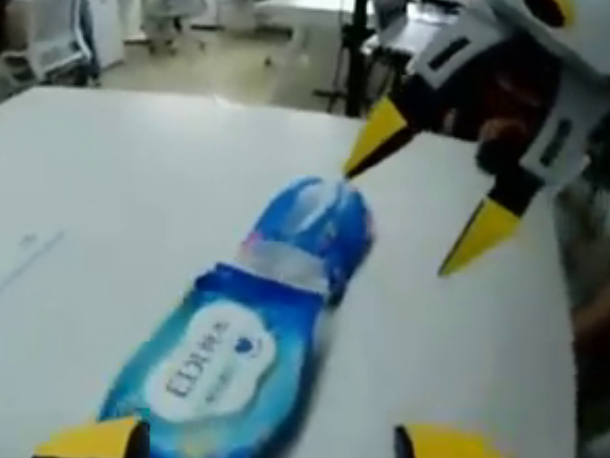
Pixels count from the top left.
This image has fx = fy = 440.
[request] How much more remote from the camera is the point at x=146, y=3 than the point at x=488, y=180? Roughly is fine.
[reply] Approximately 342cm
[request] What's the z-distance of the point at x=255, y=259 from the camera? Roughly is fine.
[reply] Approximately 38cm
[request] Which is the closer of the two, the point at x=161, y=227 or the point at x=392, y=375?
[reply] The point at x=392, y=375
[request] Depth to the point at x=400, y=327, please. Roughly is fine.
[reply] Approximately 38cm
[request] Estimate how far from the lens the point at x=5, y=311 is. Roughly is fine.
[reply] Approximately 37cm
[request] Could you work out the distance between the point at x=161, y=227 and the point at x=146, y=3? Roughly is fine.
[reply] Approximately 453cm
